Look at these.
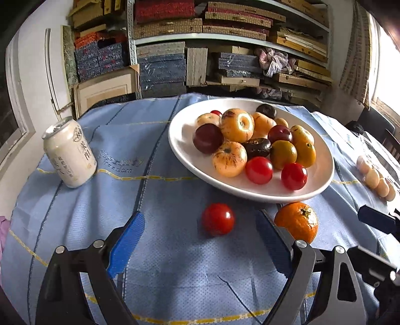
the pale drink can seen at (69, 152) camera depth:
13.6 centimeters.
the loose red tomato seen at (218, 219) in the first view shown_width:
2.9 centimeters.
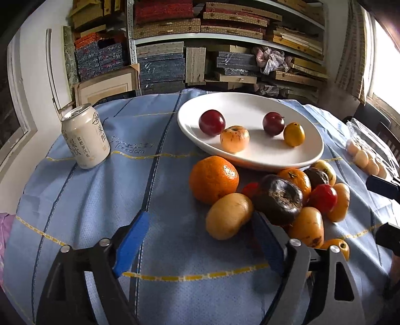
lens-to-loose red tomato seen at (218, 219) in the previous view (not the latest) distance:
12.1 centimeters.
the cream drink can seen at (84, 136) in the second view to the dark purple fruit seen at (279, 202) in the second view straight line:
23.5 centimeters.
